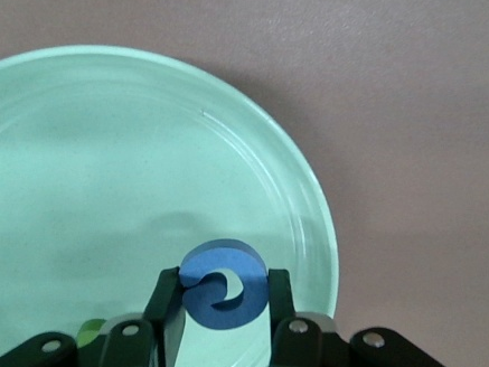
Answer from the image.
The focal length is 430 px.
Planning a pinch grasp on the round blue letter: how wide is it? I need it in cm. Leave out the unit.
2.8
